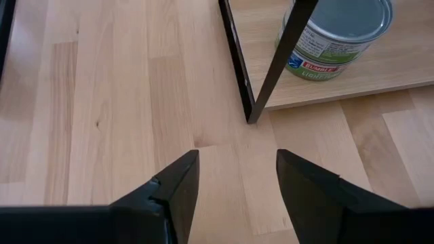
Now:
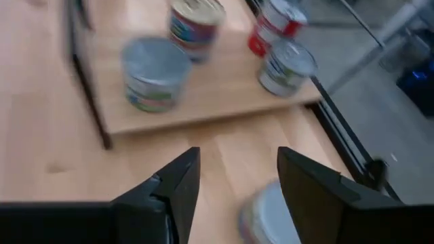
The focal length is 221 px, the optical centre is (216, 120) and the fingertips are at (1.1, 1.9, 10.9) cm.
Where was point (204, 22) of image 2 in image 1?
out of view
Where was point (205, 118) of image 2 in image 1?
[384, 89]
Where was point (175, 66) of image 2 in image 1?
[368, 13]
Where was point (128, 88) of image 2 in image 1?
[294, 47]
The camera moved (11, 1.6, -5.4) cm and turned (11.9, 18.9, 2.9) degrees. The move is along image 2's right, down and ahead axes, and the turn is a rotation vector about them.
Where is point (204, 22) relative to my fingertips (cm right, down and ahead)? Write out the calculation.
In image 1: out of view, so can't triangulate
Depth by eye ≈ 32.2 cm
Right of the camera = (x - centre x) · depth / focal length = (204 - 216) · 32.2 / 221 = -1.7 cm
Down from the camera = (y - centre y) · depth / focal length = (22 - 120) · 32.2 / 221 = -14.3 cm
From the fingertips = (right, down, depth) - fingertips = (-1.7, -14.3, 32.2) - (1.1, 1.9, 10.9) = (-2.8, -16.2, 21.3) cm
Is that point where the fingertips would close? no
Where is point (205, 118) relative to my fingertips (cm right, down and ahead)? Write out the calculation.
In image 1: (384, 89)
Lens distortion: small
Without the rotation = (384, 89) rotated by (-11.9, -18.9, -2.9) degrees = (288, 131)
Parallax in x = 288 - 205 = 83 px
Pixels from centre = 288 - 216 = 72 px
Depth = (focal length · move right - pixels from centre · move ahead) / parallax = (221 · 11 - 72 · (-5.4)) / 83 = (2431 - (-388.8)) / 83 = 2819.8 / 83 = 34.0 cm
Right of the camera = (x - centre x) · depth / focal length = (205 - 216) · 34.0 / 221 = -1.7 cm
Down from the camera = (y - centre y) · depth / focal length = (118 - 120) · 34.0 / 221 = -0.3 cm
From the fingertips = (right, down, depth) - fingertips = (-1.7, -0.3, 34.0) - (1.1, 1.9, 10.9) = (-2.8, -2.2, 23.1) cm
Is that point where the fingertips would close? no
